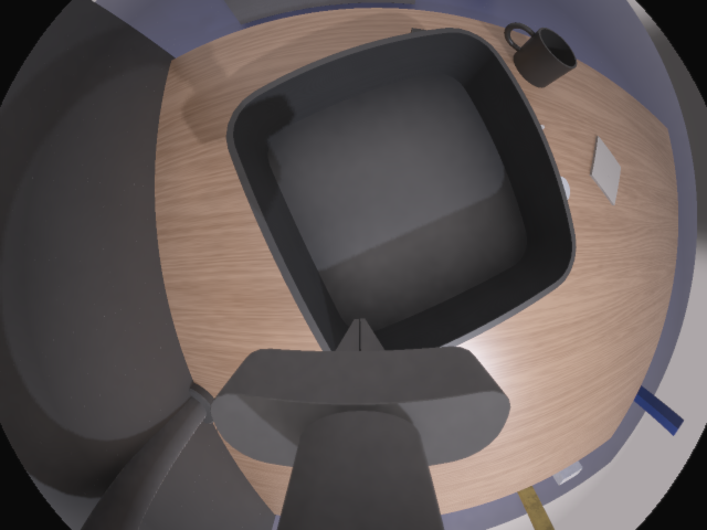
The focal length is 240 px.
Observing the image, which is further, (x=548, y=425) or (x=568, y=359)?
(x=548, y=425)

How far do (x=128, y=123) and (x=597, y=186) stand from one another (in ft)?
2.388

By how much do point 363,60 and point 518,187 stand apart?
22.6cm

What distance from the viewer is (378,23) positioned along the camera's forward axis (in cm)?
21.5

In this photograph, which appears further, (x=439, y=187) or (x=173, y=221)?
(x=173, y=221)

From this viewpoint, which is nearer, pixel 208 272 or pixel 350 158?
pixel 350 158

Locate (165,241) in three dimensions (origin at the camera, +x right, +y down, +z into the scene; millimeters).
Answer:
(-282, -36, 283)

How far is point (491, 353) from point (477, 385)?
297 mm

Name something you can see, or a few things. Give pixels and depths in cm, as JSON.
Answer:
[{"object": "bin", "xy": [404, 190], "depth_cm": 25.8}, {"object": "mug", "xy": [530, 65], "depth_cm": 18.7}, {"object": "tile", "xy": [603, 170], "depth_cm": 22.8}]

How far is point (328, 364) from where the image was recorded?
83 millimetres

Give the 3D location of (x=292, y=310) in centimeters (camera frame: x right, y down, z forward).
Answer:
(-7.7, 5.8, 29.3)

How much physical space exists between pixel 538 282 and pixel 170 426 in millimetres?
526

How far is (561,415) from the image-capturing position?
1.072ft

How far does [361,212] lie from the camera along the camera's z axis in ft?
0.869

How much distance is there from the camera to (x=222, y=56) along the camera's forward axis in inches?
8.96

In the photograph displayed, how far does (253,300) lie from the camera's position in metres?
0.292

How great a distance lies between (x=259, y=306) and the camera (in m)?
0.294

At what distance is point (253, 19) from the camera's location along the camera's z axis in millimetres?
690
